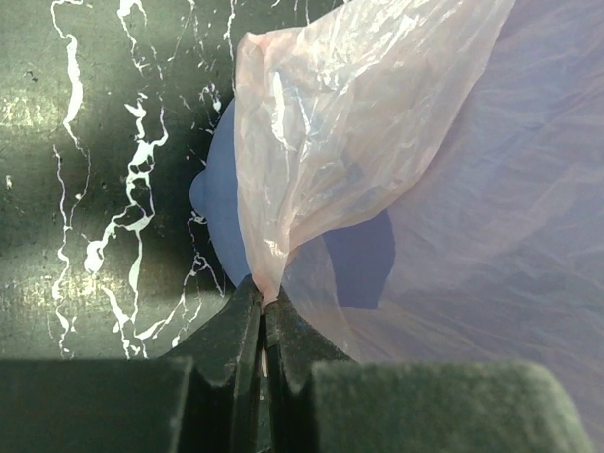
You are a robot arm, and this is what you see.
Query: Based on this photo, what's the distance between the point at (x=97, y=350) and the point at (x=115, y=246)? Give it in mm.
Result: around 69 millimeters
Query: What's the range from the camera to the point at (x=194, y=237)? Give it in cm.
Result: around 29.7 centimeters
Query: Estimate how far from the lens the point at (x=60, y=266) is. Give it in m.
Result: around 0.244 meters
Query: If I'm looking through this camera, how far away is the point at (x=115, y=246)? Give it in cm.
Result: around 26.3 centimeters
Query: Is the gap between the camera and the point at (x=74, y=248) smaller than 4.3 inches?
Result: no
